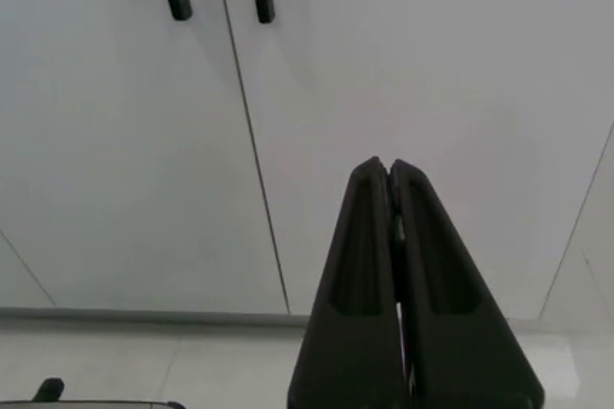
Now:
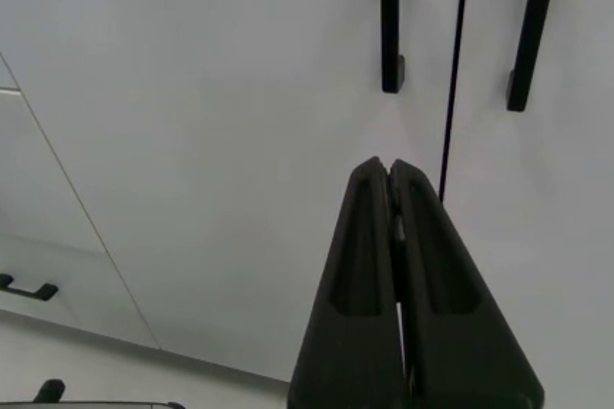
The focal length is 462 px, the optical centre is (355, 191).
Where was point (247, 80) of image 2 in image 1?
[79, 26]
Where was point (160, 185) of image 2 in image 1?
[26, 133]
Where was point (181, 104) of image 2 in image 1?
[31, 53]
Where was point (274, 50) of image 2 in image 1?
out of view
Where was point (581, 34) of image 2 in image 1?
out of view
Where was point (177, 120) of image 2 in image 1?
[30, 68]
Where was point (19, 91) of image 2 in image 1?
out of view
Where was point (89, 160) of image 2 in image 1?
out of view
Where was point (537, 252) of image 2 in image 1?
[321, 140]
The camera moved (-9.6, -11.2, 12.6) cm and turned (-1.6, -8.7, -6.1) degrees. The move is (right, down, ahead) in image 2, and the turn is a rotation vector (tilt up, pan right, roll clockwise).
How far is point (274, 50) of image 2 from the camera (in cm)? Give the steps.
Same point in image 1: out of view, so can't triangulate
Estimated depth ≈ 31.0 cm
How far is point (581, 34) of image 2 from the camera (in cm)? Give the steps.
Same point in image 1: out of view, so can't triangulate
Estimated depth ≈ 24.4 cm
